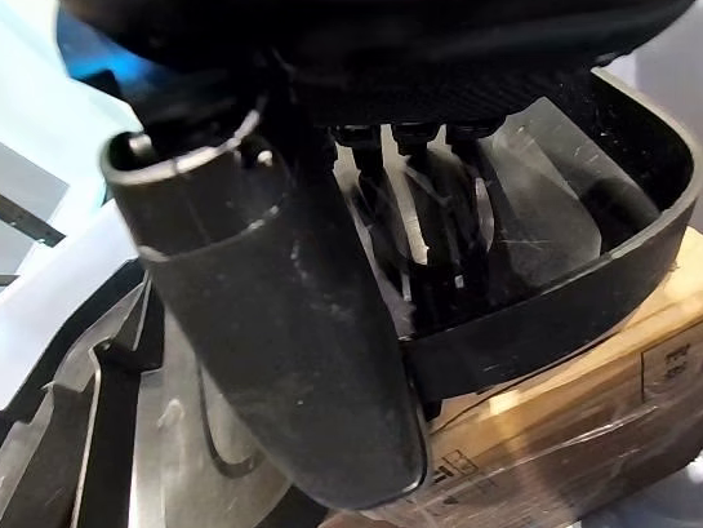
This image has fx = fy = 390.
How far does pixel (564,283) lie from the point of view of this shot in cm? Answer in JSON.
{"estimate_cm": 8.9}

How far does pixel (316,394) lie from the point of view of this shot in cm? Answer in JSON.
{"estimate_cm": 7.0}

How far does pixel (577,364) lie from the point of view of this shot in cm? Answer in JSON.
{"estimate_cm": 11.1}

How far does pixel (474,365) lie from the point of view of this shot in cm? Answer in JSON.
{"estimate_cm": 9.7}

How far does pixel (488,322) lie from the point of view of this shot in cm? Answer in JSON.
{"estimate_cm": 9.1}

